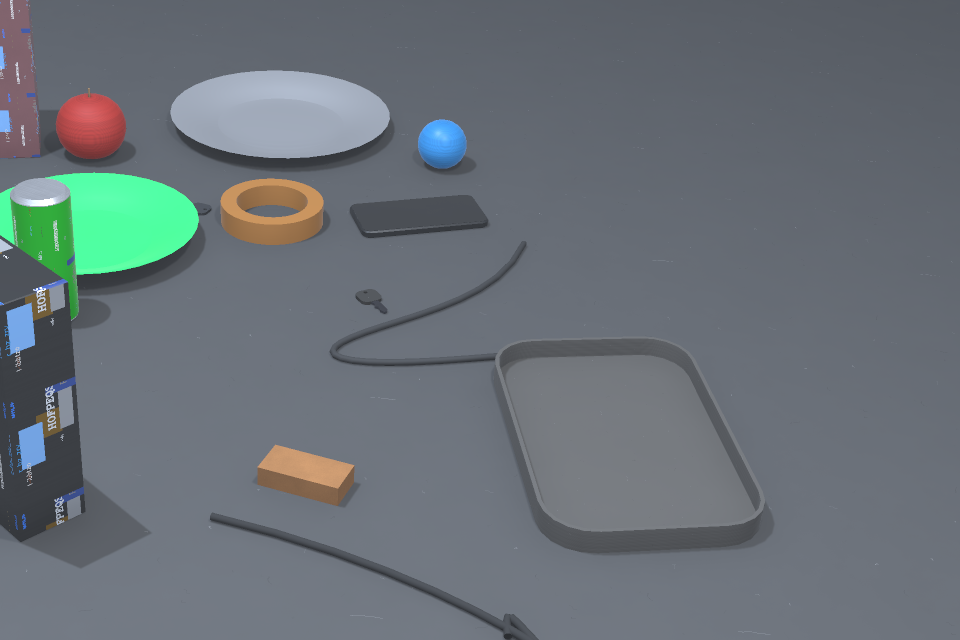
the phone at (418,216) → the plate at (119,220) length (centimeters) ... 32
camera range to the tray at (624,446) (centimeters) ... 135
pixel (324,406)/the ball at (442,144) farther from lens ... ball at (442,144)
range the tray at (624,446) to the ball at (442,144) (centimeters) ... 55
depth diff the plate at (119,220) - pixel (751,530) (centimeters) ... 39
the phone at (418,216) distance to camera (centimeters) ... 169
